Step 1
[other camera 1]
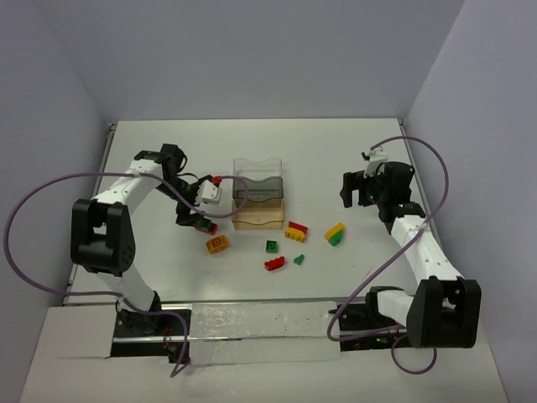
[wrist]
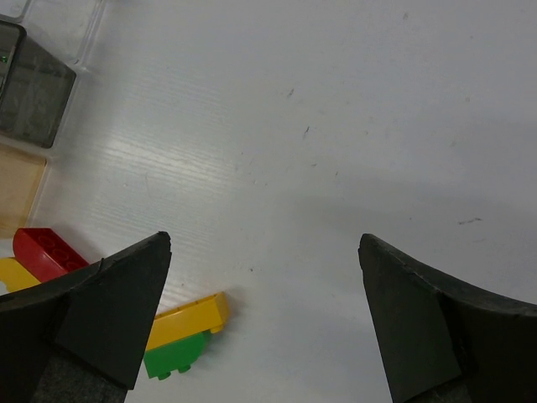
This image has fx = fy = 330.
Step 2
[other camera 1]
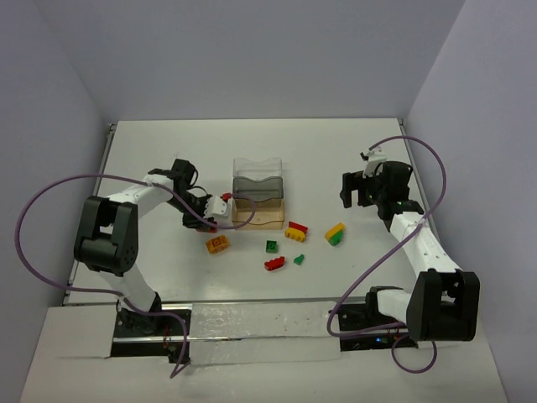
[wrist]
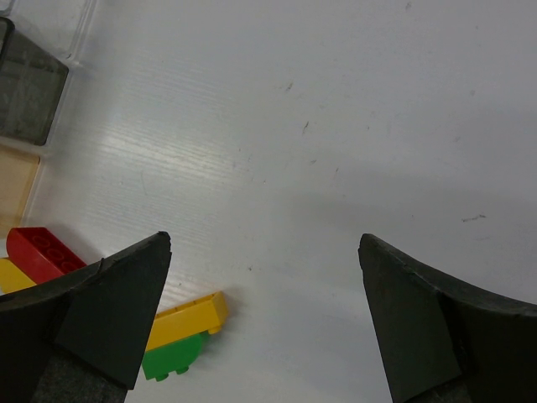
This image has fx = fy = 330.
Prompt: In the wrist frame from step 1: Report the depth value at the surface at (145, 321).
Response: Estimated at 12.3 centimetres.

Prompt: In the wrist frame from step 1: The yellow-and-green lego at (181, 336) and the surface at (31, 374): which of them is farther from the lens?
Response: The yellow-and-green lego at (181, 336) is farther.

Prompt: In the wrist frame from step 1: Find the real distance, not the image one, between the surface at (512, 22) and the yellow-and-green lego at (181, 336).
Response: Estimated: 37.0 centimetres.

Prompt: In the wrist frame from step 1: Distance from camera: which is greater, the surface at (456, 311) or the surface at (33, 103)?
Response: The surface at (33, 103) is deeper.

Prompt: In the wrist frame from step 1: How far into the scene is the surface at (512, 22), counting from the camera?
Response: 27.7 centimetres, roughly.

